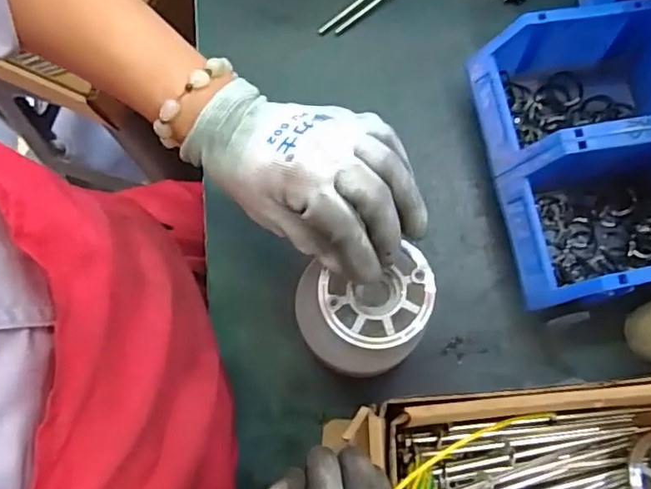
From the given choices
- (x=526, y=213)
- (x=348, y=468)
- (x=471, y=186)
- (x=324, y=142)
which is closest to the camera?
(x=348, y=468)

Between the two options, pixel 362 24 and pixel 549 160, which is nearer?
pixel 549 160

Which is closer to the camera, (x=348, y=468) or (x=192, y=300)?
(x=348, y=468)

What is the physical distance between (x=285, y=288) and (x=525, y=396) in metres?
0.196

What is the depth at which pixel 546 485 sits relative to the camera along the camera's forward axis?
0.360 m

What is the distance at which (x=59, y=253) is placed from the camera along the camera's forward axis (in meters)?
0.228

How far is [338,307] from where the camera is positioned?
348mm

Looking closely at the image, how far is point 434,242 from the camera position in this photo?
1.437 ft

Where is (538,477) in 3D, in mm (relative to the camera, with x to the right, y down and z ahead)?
(144, 157, 360)

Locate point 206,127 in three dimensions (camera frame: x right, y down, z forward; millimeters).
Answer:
(-68, -67, 326)

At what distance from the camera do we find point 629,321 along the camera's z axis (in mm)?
409

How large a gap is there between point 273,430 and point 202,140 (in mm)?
205

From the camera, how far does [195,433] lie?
30.6 cm

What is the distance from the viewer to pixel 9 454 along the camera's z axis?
0.196 meters

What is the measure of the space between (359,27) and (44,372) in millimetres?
398

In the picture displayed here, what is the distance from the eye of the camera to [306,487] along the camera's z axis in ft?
0.813

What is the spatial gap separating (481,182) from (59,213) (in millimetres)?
324

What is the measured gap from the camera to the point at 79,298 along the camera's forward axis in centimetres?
23.2

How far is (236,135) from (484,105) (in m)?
0.221

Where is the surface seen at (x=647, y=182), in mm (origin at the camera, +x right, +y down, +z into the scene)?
(261, -50, 438)

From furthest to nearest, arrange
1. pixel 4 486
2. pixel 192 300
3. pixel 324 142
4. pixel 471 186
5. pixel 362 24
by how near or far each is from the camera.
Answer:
pixel 362 24 > pixel 471 186 > pixel 192 300 > pixel 324 142 > pixel 4 486

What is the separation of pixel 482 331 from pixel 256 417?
18.1 cm
